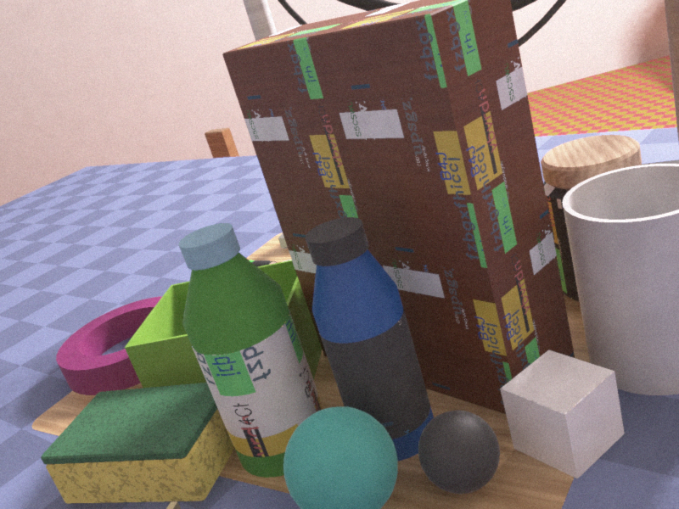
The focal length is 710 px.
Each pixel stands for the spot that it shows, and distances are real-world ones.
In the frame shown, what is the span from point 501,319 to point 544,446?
0.066 metres

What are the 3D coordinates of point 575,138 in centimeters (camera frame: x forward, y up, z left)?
(79.4, 12.9, -26.3)

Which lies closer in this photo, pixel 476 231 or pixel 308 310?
pixel 476 231

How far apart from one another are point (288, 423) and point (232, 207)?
0.566 m

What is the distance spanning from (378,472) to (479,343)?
9.5cm

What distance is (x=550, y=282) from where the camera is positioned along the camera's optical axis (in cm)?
39.6

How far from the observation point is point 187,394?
44.1 centimetres

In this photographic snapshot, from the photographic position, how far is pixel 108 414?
17.60 inches

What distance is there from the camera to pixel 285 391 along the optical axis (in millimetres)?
390

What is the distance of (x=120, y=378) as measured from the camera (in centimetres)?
55.0

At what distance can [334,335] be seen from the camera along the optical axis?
363 mm

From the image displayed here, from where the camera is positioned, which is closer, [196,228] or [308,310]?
[308,310]

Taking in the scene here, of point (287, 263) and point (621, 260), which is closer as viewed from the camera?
point (621, 260)

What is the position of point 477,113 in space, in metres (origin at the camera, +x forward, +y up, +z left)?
(0.337, 0.067, -0.065)

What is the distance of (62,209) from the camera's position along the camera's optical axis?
1.199m

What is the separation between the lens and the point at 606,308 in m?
0.372

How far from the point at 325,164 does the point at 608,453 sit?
0.214 metres
